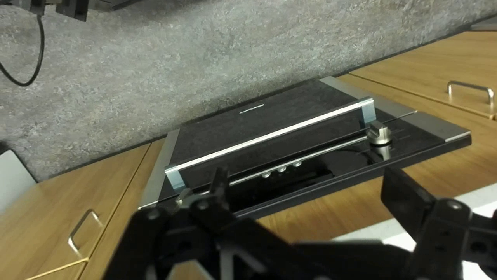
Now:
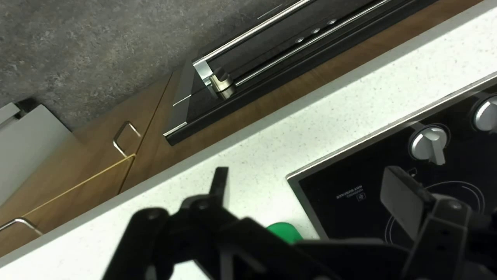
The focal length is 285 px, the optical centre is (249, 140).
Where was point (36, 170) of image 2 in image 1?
out of view
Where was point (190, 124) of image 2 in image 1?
hidden
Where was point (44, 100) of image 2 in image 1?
[14, 146]
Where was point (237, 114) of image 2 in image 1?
hidden
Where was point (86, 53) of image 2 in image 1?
[69, 108]
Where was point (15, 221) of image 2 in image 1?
out of view
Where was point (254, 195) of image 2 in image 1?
out of view
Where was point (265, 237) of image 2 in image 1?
on the gripper
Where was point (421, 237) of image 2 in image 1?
on the gripper
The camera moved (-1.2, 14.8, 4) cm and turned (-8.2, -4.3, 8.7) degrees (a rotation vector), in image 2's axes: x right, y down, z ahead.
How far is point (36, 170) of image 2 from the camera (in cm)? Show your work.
Same point in image 1: out of view, so can't triangulate
Depth ≈ 85.3 cm
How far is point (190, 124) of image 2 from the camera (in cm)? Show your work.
Same point in image 1: hidden, so can't triangulate
Depth ≈ 44.0 cm
